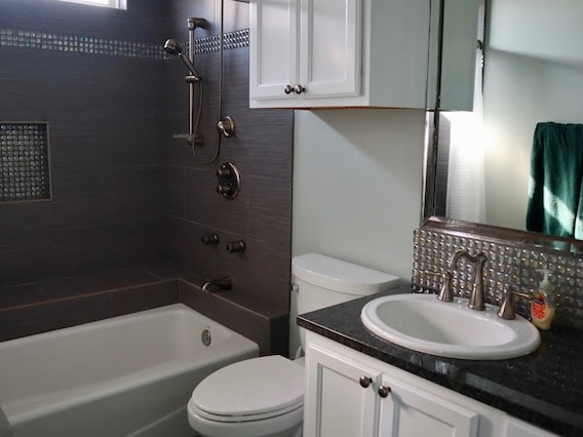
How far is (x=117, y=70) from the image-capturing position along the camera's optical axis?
3409mm

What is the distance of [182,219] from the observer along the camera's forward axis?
359 cm

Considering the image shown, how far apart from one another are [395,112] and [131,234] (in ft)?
6.53

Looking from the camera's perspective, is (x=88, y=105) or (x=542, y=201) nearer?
(x=542, y=201)

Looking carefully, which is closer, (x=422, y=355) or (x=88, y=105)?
(x=422, y=355)

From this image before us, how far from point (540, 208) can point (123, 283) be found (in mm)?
2260

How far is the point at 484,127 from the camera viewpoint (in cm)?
199

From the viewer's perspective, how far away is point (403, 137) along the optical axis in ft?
7.28

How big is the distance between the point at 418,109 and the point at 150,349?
196cm

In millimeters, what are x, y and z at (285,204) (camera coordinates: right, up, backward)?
(-27, 65, -2799)

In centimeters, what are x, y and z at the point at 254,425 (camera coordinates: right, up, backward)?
(-13, -71, -203)

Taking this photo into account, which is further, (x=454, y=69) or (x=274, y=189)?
(x=274, y=189)

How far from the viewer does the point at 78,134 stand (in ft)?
10.9

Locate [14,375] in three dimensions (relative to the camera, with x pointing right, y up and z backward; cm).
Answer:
(-131, -74, -280)

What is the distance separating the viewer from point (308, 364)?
185cm

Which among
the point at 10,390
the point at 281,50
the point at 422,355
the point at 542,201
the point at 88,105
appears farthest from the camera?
the point at 88,105

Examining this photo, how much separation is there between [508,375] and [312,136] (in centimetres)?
146

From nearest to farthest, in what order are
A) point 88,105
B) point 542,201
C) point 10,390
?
point 542,201 → point 10,390 → point 88,105

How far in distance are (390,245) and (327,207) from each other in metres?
0.38

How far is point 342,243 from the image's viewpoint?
254cm

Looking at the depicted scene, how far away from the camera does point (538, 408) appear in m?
1.28

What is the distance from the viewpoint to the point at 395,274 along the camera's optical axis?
2313 mm

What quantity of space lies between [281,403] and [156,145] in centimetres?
206
